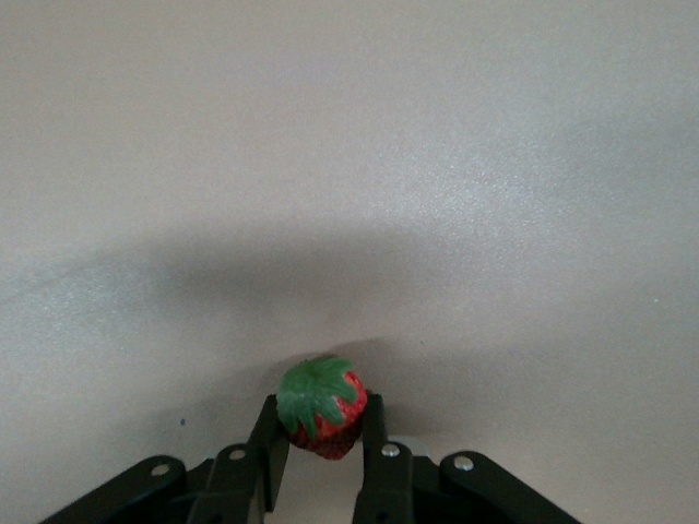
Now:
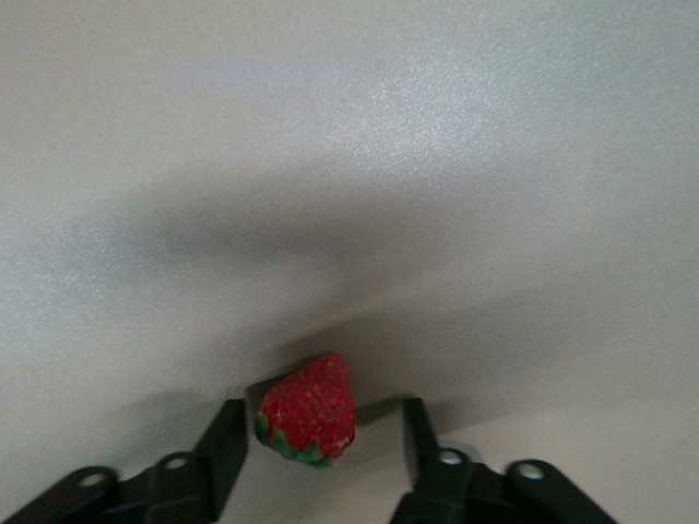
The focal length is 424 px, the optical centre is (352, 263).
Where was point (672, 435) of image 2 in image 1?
out of view
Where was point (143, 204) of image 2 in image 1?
[625, 394]
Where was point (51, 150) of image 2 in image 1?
[558, 338]
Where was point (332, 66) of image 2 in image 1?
out of view
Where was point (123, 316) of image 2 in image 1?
[579, 487]
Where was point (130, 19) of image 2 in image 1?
[655, 247]
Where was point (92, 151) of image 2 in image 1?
[593, 344]
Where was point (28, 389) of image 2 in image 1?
out of view
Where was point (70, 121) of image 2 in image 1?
[581, 318]
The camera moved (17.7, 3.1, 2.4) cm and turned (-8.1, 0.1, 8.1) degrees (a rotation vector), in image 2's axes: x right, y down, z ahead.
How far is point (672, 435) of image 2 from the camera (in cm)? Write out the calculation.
In image 1: out of view, so can't triangulate
Depth: about 15.3 cm
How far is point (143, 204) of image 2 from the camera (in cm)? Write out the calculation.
In image 1: (625, 394)
Lens distortion: small
Without the rotation = (625, 394) rotated by (8.1, -0.1, -8.1) degrees = (628, 293)
Shift in x = 628 - 143 = 485 px
Pixels from centre = 628 - 352 = 276 px
Depth = (focal length * move right - pixels from centre * move ahead) / shift = (424 * 17.7 - 276 * 2.4) / 485 = (7504.8 - 662.4) / 485 = 6842.4 / 485 = 14.1 cm
